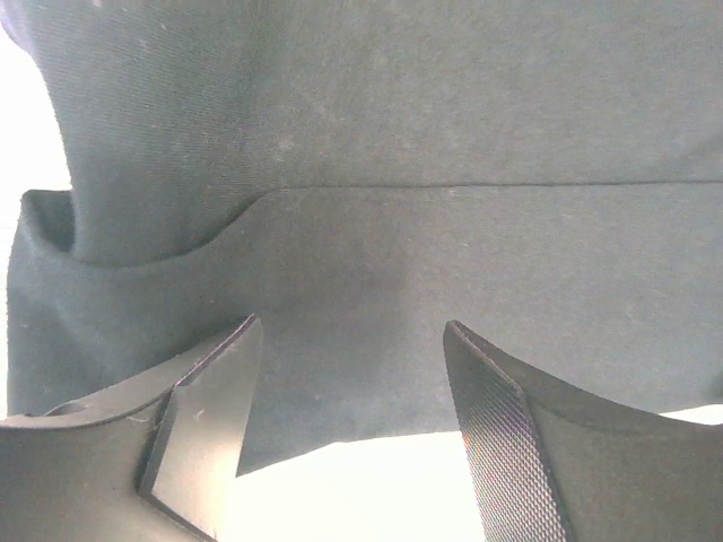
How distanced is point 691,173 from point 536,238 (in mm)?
70

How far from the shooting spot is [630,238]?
188mm

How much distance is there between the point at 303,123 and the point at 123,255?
6.7 cm

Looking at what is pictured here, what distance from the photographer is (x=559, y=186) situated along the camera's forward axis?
16.8cm

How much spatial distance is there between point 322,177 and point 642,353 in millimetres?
190

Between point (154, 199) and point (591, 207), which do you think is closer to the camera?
point (154, 199)

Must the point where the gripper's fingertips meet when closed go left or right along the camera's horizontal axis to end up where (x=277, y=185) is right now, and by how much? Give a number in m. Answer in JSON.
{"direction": "left", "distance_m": 0.023}

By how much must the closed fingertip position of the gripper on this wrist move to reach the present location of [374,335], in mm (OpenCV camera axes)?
(10, 7, 30)

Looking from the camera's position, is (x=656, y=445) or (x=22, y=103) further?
(x=22, y=103)

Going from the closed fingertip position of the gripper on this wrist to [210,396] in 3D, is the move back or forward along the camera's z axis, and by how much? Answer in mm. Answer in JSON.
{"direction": "back", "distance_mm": 48}

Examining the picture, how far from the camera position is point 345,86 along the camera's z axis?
131mm

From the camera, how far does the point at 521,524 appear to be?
8.0cm

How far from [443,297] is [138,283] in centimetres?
11.2

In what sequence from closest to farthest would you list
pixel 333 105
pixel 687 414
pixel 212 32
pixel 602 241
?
pixel 212 32
pixel 333 105
pixel 602 241
pixel 687 414

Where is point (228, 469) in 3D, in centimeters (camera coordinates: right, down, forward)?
(-3.3, 5.1, 11.6)

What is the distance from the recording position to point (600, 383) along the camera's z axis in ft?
0.743

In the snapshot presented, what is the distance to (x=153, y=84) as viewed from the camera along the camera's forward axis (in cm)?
11.1

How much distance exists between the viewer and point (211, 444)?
10.3 cm

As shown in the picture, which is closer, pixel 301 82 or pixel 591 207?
pixel 301 82

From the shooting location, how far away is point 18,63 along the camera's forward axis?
0.382 feet

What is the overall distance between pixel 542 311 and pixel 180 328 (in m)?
0.150

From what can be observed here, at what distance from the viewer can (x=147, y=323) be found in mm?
140

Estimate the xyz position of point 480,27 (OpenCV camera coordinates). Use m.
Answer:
(0.039, -0.076, 0.135)

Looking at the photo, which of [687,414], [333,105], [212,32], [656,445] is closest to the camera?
[656,445]

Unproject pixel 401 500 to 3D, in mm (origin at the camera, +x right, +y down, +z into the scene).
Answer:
(27, 125, 243)

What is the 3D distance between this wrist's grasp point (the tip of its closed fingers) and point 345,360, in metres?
0.034

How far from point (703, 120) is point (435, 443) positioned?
0.593 ft
